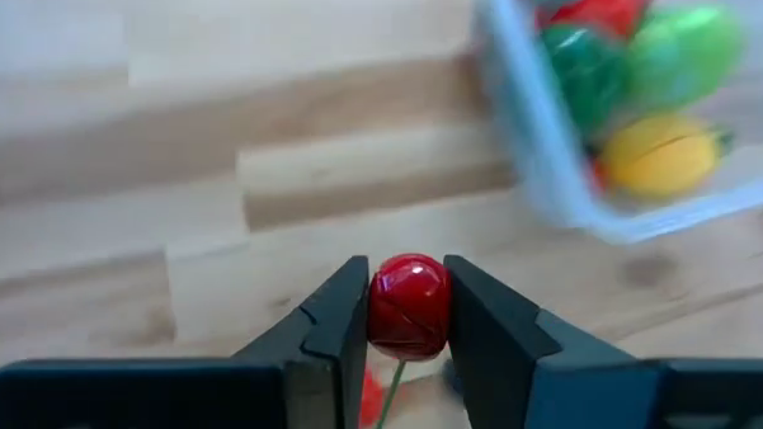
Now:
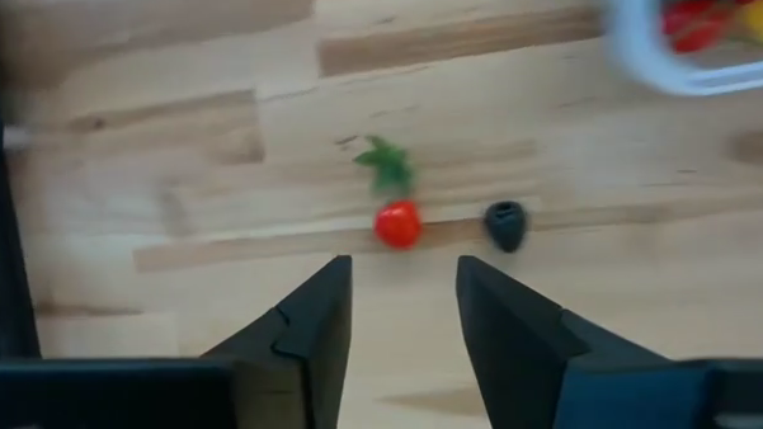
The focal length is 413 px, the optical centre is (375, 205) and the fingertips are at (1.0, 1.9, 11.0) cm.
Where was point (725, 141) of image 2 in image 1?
[620, 270]
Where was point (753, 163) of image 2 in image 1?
[643, 287]
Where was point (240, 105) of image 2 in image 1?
[145, 270]
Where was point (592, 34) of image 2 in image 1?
[508, 185]
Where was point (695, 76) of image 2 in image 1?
[619, 224]
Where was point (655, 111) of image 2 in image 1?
[566, 249]
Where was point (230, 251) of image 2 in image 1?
out of view
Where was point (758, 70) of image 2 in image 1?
[667, 217]
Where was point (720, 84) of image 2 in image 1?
[642, 229]
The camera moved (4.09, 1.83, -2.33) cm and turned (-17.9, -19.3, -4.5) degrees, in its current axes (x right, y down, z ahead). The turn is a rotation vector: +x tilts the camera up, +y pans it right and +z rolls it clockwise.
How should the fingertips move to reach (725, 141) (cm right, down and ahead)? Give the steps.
Same point in image 1: (620, 270)
Lens distortion: small
Without the rotation = (620, 270) rotated by (17.9, 19.3, 4.5) degrees = (859, 171)
Parallax in x = 859 − 725 = 134 px
Pixels from centre = 859 − 375 = 484 px
Depth = (focal length × move right − pixels from centre × move ahead) / parallax = (413 × 4.09 − 484 × (-2.33)) / 134 = (1689.17 − (-1127.72)) / 134 = 2816.89 / 134 = 21.0 cm
Right of the camera ≈ 18.1 cm
Down from the camera ≈ -3.3 cm
From the fingertips = (right, down, depth) − fingertips = (18.1, -3.3, 21.0) − (1.0, 1.9, 11.0) = (17.1, -5.2, 10.0) cm
If I closed now, would that point be between the fingertips? no
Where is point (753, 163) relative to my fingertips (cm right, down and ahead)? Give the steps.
Same point in image 1: (643, 287)
Lens distortion: small
Without the rotation = (643, 287) rotated by (17.9, 19.3, 4.5) degrees = (890, 196)
Parallax in x = 890 − 753 = 137 px
Pixels from centre = 890 − 375 = 515 px
Depth = (focal length × move right − pixels from centre × move ahead) / parallax = (413 × 4.09 − 515 × (-2.33)) / 137 = (1689.17 − (-1199.95)) / 137 = 2889.12 / 137 = 21.1 cm
Right of the camera ≈ 19.6 cm
Down from the camera ≈ -2.2 cm
From the fingertips = (right, down, depth) − fingertips = (19.6, -2.2, 21.1) − (1.0, 1.9, 11.0) = (18.6, -4.1, 10.1) cm
If I closed now, would that point be between the fingertips? no
